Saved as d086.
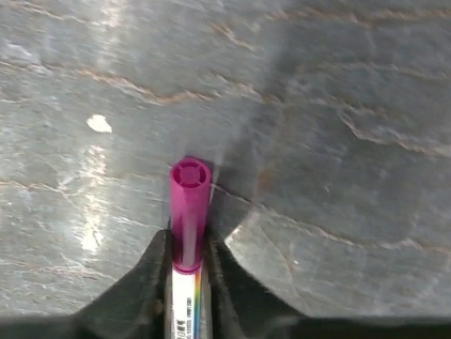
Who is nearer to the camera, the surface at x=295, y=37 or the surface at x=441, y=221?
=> the surface at x=295, y=37
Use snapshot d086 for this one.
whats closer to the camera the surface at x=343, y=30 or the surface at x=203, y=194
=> the surface at x=343, y=30
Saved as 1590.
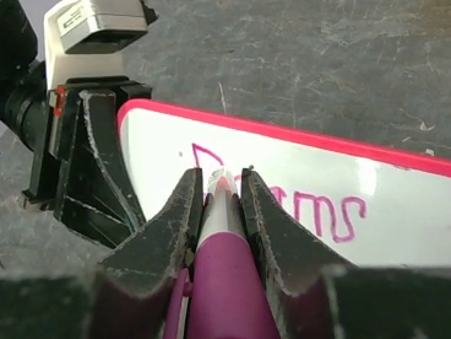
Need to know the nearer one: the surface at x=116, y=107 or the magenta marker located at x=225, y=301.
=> the magenta marker located at x=225, y=301
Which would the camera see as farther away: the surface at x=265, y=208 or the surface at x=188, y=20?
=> the surface at x=188, y=20
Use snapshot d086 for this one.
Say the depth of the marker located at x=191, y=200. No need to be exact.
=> 5 in
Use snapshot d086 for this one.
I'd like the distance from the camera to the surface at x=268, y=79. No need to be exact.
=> 4 in
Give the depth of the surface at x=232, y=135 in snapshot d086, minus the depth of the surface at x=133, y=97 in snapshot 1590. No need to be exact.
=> -8 in
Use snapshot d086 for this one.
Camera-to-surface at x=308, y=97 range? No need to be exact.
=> 4 in
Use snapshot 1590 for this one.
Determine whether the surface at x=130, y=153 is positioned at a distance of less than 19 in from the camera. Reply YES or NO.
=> YES
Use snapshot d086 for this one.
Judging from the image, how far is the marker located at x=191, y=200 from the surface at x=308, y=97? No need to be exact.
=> 2 in
